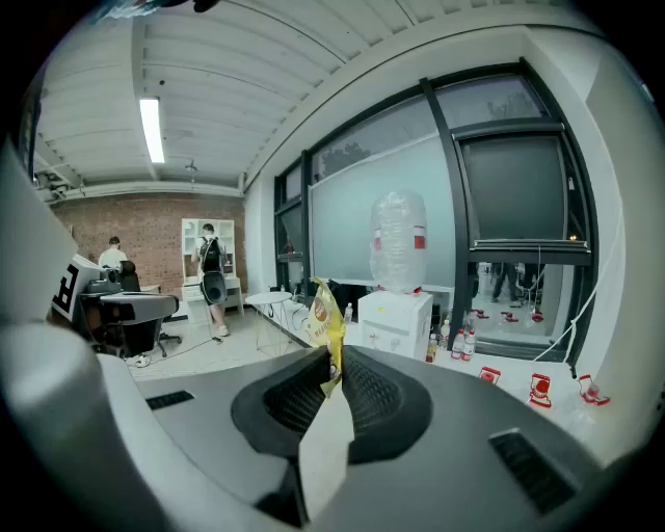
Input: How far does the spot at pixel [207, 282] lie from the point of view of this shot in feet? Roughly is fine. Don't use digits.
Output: Seven feet
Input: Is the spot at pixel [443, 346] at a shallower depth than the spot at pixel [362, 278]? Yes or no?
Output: Yes
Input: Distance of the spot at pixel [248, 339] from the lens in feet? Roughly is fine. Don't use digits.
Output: Seven feet
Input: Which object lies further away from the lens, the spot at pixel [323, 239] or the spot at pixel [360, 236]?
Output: The spot at pixel [323, 239]
